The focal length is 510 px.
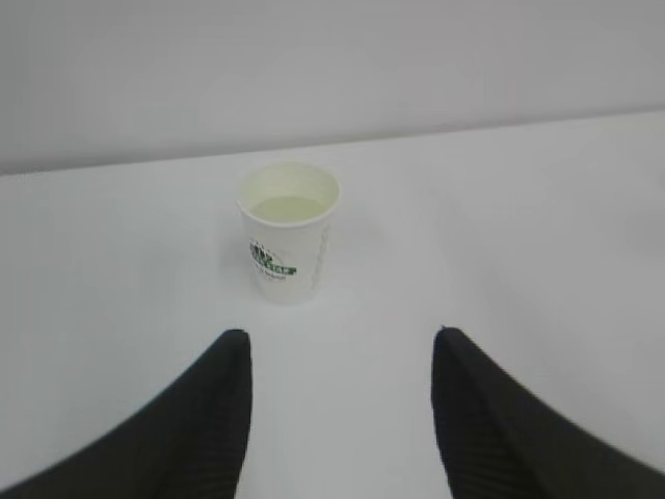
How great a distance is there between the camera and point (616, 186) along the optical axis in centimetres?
63.1

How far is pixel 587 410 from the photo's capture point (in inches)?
16.04

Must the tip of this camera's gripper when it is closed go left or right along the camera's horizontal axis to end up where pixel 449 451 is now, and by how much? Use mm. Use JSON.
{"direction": "right", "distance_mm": 22}

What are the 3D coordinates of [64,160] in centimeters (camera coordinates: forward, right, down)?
(66.6, -34.6, -9.3)

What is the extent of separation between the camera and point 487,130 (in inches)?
28.27

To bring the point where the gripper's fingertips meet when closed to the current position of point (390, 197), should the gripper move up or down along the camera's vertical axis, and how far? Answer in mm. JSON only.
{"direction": "up", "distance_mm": 74}

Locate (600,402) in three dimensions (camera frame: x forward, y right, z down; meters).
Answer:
(0.412, 0.214, 0.136)

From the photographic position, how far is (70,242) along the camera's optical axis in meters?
0.52

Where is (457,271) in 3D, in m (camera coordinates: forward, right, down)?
(0.514, 0.126, 0.039)

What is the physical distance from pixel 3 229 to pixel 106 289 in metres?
0.15

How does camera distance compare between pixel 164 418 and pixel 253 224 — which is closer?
pixel 164 418

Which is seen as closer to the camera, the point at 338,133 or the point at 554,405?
the point at 554,405

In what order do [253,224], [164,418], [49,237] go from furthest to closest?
[49,237], [253,224], [164,418]

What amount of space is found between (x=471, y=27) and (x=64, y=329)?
1.926 feet

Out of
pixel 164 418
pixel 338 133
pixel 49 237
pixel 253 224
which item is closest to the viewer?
pixel 164 418

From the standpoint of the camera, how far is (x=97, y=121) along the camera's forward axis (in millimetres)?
635

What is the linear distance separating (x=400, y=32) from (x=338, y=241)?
0.978 feet

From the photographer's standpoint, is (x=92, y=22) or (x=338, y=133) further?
(x=338, y=133)

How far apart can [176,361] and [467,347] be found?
365 mm

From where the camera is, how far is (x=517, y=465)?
0.232ft

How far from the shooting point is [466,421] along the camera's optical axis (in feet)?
0.31

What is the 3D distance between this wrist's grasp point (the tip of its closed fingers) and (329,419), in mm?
294

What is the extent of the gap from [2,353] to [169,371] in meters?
0.14

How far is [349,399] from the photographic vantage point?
406mm

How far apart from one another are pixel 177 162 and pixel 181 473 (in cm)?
59.9

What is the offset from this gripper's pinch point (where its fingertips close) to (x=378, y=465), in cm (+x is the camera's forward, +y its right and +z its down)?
(24.8, 3.1, 13.5)

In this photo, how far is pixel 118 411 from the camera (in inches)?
15.41
